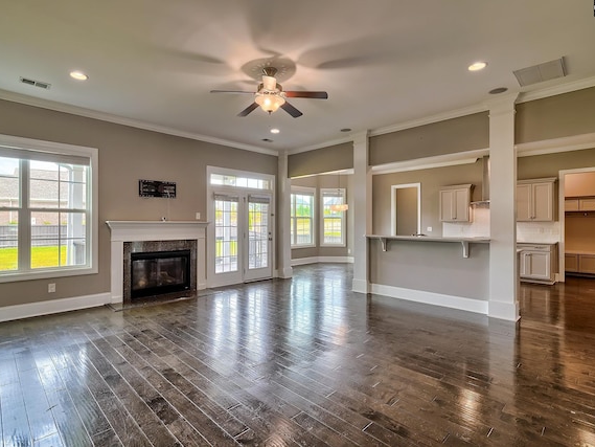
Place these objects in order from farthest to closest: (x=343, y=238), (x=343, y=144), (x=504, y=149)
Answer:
(x=343, y=238), (x=343, y=144), (x=504, y=149)

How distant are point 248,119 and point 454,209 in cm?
557

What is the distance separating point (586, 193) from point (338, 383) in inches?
348

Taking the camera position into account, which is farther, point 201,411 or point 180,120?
point 180,120

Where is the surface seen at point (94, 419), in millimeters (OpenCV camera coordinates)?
(-1348, 1297, 2076)

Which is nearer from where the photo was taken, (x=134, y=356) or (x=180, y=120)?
(x=134, y=356)

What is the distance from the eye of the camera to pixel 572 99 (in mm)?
3887

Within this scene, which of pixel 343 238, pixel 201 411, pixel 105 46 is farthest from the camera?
pixel 343 238

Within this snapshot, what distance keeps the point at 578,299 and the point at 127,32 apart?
24.4ft

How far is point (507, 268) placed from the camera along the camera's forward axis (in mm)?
4341

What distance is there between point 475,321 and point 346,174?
22.7 ft

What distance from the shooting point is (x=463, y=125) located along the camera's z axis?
472 cm

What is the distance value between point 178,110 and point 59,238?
2.61 metres

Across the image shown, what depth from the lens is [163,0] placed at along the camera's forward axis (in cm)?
237

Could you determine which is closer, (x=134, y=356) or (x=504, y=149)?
(x=134, y=356)

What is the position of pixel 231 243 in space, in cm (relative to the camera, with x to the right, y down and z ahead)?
(-140, 42, 667)

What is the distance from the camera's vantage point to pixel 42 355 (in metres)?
3.07

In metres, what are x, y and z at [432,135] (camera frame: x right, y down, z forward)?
(2.12, -1.39, 5.05)

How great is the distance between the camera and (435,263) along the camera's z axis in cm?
521

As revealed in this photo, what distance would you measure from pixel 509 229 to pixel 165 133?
18.5 feet

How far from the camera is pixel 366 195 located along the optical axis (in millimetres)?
5905

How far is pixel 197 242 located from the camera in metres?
6.09

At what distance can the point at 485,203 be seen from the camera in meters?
7.22
